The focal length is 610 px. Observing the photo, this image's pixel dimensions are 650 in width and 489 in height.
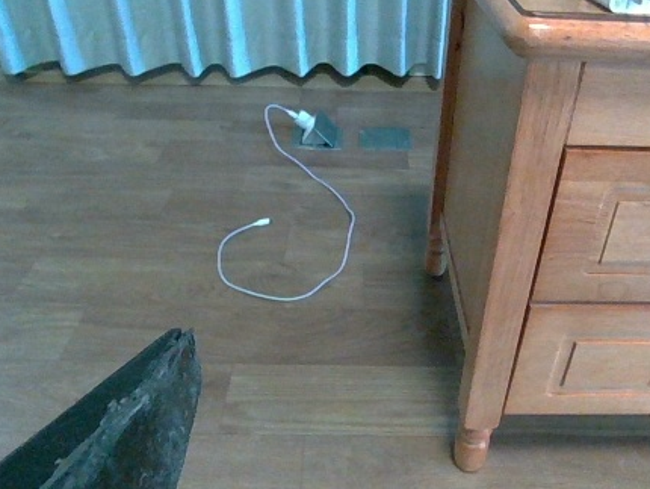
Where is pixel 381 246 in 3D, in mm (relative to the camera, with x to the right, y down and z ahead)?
(101, 2, 1061)

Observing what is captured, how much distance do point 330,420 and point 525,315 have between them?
0.33 metres

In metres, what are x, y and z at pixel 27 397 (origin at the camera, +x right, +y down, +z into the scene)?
(-0.384, 0.198, 0.817)

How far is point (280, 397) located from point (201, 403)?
101 millimetres

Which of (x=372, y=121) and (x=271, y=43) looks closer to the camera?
(x=372, y=121)

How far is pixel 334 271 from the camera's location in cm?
101.0

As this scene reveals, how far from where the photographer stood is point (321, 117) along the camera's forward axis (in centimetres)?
148.7

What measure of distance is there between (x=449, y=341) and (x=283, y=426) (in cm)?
26.9

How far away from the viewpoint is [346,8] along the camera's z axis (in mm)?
1590

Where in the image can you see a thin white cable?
(262, 223)

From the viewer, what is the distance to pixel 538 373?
0.57m

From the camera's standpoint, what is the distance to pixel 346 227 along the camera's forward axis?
43.88 inches

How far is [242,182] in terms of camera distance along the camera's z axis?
49.76 inches

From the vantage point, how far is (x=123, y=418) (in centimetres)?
8.0

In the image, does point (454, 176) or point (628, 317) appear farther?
point (454, 176)

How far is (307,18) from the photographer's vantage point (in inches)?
64.21

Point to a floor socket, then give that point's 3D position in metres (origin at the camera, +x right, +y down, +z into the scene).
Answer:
[321, 132], at (-0.007, -0.263, 1.418)

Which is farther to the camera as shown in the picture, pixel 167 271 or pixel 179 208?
pixel 179 208

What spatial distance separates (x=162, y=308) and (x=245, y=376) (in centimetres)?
20.3
